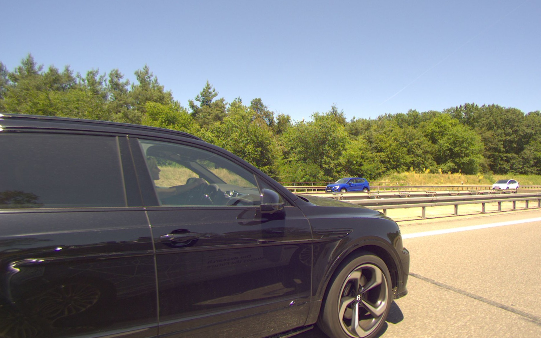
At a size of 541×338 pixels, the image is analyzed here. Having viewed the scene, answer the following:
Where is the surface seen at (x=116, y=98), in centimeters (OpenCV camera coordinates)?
(-2098, -925, 4167)

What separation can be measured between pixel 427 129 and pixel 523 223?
238 feet

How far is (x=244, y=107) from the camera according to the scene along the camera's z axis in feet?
140

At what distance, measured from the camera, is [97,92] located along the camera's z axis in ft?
139

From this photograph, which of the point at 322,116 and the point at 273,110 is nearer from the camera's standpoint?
the point at 322,116

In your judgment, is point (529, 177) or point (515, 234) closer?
point (515, 234)

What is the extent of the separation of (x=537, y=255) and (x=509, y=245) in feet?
2.40

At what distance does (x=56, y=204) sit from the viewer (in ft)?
7.42

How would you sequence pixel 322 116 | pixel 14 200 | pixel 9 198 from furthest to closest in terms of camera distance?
pixel 322 116
pixel 9 198
pixel 14 200

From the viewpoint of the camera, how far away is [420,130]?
222 ft

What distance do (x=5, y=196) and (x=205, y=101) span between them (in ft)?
160

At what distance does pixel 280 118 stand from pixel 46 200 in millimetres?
77688

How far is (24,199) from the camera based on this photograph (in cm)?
233

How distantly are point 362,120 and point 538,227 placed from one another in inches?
2391

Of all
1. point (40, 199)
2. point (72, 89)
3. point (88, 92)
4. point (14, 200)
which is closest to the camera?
point (14, 200)

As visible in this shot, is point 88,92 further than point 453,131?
No

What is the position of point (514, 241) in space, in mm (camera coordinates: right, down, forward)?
(5338, 1535, 6360)

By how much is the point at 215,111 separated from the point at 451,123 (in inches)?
2424

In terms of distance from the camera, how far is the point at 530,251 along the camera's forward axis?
18.5ft

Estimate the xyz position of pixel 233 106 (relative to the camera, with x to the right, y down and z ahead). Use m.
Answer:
(-5.37, -8.70, 43.59)

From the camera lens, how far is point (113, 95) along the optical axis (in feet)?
145

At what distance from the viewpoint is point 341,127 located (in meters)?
66.2

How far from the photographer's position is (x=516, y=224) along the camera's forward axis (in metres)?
8.73
